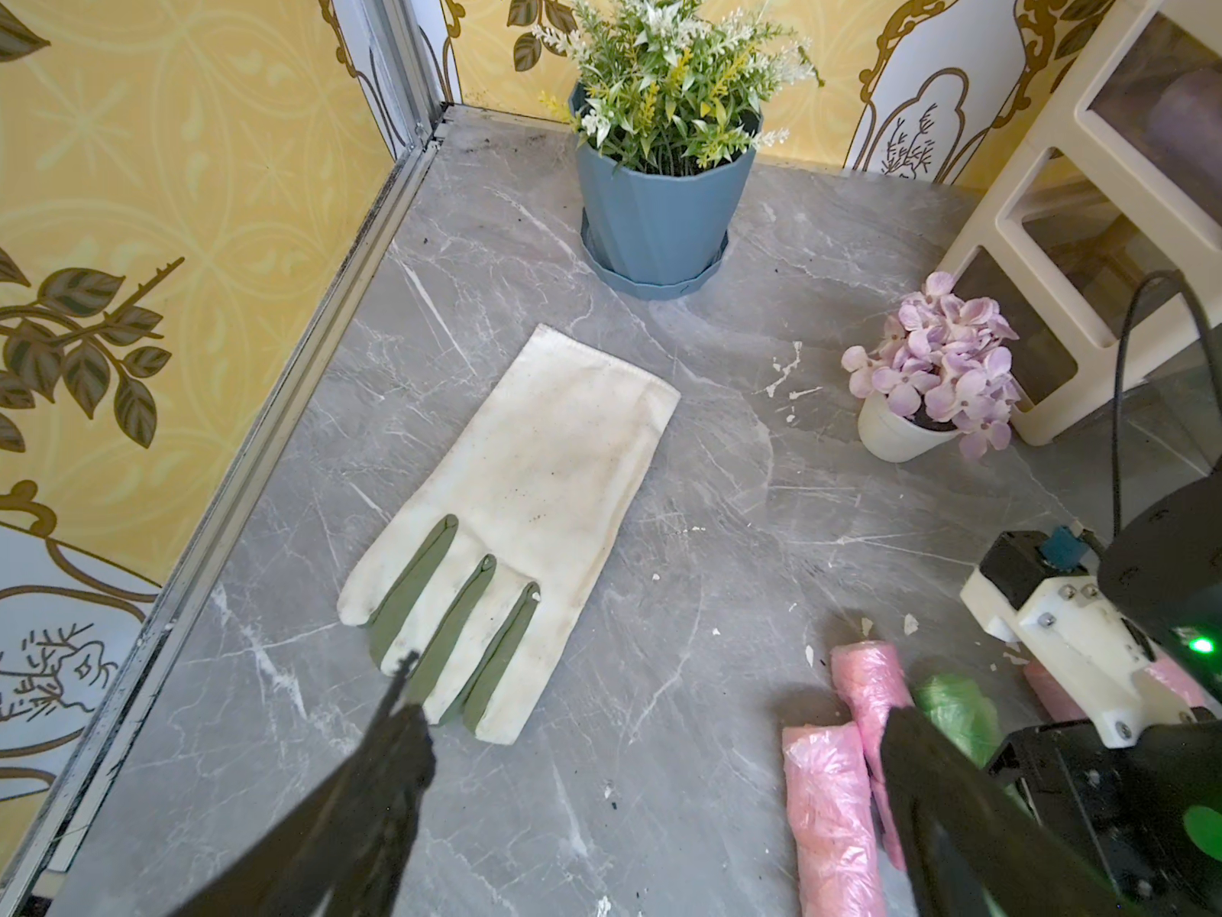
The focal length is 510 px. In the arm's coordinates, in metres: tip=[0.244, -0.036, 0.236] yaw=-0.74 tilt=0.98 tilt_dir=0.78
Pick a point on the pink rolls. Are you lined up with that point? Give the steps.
Pink rolls: pixel (826, 801)
Going straight down, the gripper lands at: (622, 744)
Offset right in the picture ≈ 0.104 m
Offset up in the picture ≈ -0.025 m
Picture right, in the arm's axes = (cos(yaw), sin(yaw)) = (cos(-0.74), sin(-0.74)) = (0.738, -0.674)
Picture up, in the arm's axes = (-sin(yaw), cos(yaw)) = (0.674, 0.738)
Move = offset right × picture right + offset up × picture up = 0.104 × (0.738, -0.674) + (-0.025) × (0.674, 0.738) = (0.060, -0.089) m
New position = tip + move = (0.244, -0.036) + (0.060, -0.089) = (0.304, -0.125) m
Distance to move = √(0.060² + (-0.089)²) = 0.107 m
Lined up (within 0.02 m)? 0.107 ≥ 0.02, so no
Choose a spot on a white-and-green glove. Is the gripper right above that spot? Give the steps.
White-and-green glove: pixel (514, 509)
Going straight down, the gripper lands at: (622, 744)
Offset right in the picture ≈ -0.076 m
Offset up in the picture ≈ 0.129 m
Picture right, in the arm's axes = (cos(yaw), sin(yaw)) = (cos(-0.74), sin(-0.74)) = (0.738, -0.674)
Picture up, in the arm's axes = (-sin(yaw), cos(yaw)) = (0.674, 0.738)
Move = offset right × picture right + offset up × picture up = -0.076 × (0.738, -0.674) + 0.129 × (0.674, 0.738) = (0.031, 0.146) m
New position = tip + move = (0.244, -0.036) + (0.031, 0.146) = (0.275, 0.110) m
Distance to move = √(0.031² + 0.146²) = 0.149 m
Lined up (within 0.02 m)? 0.149 ≥ 0.02, so no
